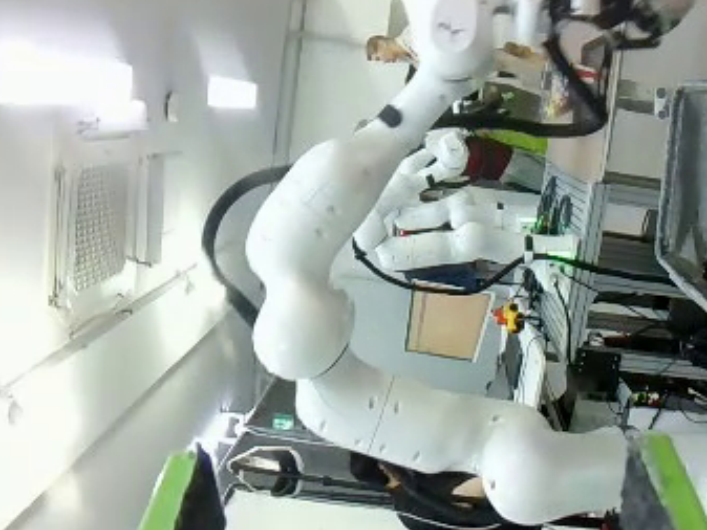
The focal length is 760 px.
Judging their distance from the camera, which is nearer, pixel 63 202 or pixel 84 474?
pixel 63 202

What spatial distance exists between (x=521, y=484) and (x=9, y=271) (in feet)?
6.68

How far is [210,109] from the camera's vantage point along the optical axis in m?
4.12

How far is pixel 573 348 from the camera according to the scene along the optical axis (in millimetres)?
2347

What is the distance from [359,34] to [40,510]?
4024 millimetres

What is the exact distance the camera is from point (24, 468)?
247.8cm

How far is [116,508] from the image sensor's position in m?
3.26

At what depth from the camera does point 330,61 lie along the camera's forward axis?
546.4cm

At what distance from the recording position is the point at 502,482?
0.88 metres

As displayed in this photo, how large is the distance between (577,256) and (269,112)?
345.8 centimetres

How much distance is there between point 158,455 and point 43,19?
7.477 feet

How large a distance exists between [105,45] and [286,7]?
2762mm

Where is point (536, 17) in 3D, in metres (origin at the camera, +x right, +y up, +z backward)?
(0.204, 0.280, -0.809)

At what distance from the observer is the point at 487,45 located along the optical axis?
33.61 inches

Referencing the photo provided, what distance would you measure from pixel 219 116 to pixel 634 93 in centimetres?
262.0

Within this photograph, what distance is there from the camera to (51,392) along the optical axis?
2667 millimetres

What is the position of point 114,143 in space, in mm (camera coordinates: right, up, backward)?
(-1000, 502, -3032)

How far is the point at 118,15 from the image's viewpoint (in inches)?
115.24

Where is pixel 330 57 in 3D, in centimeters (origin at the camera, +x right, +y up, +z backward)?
(-18.1, 153.0, -546.1)
